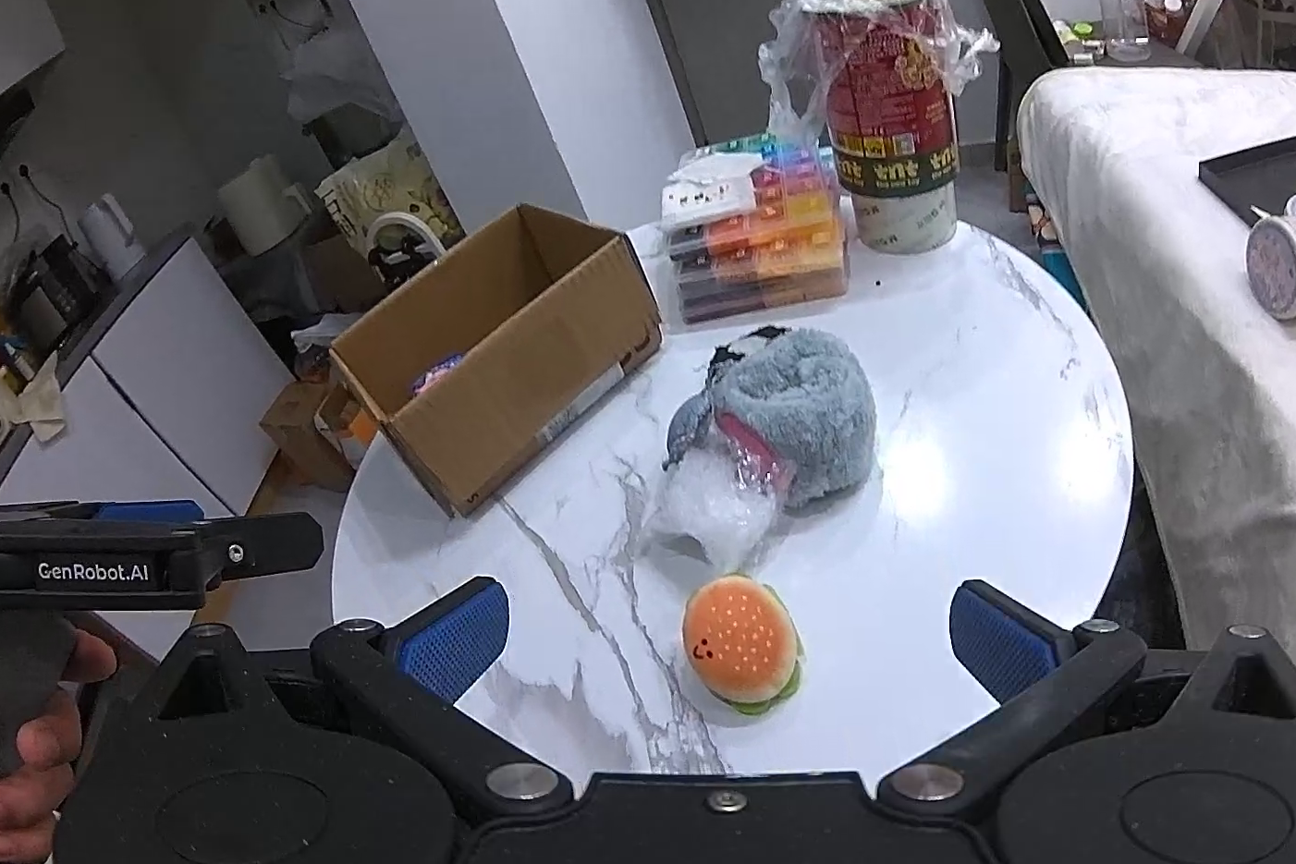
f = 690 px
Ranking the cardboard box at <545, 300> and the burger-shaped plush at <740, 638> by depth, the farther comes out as the cardboard box.
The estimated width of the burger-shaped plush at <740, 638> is 5.0 centimetres.
